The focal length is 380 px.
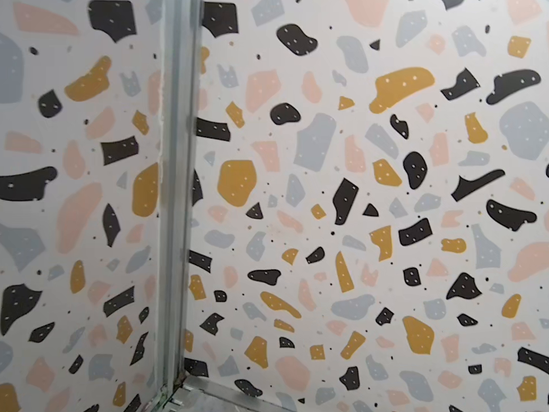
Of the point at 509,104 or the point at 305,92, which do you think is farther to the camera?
the point at 305,92

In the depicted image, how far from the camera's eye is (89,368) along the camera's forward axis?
0.492 metres

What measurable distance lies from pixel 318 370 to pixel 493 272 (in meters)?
0.290

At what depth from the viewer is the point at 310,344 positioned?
0.562 metres

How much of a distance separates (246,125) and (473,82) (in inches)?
10.87

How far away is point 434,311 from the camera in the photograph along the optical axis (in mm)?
485

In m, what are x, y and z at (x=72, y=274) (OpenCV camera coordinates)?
(-0.207, 0.068, 0.438)

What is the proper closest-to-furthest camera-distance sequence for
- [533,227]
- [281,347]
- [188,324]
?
[533,227] → [281,347] → [188,324]

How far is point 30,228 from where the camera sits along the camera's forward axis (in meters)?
0.383

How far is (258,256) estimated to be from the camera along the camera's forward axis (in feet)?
1.802

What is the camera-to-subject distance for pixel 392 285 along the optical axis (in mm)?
496

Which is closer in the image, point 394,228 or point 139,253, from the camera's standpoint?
point 394,228

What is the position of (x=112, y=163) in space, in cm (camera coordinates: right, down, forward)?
(-17.2, -4.2, 45.2)

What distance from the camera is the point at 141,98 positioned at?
46.9 cm

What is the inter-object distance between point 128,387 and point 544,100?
64.2cm

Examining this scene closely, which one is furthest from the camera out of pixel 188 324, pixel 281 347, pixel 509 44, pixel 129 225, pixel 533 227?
pixel 188 324

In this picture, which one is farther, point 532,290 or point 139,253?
point 139,253

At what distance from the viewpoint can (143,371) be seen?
1.974ft

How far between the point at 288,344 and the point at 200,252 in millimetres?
183

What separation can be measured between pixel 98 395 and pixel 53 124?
0.327 metres

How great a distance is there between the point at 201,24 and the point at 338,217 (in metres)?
0.275

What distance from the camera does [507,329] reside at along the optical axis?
1.504ft

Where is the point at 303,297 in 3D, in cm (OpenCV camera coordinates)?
(4.4, 12.4, 54.4)
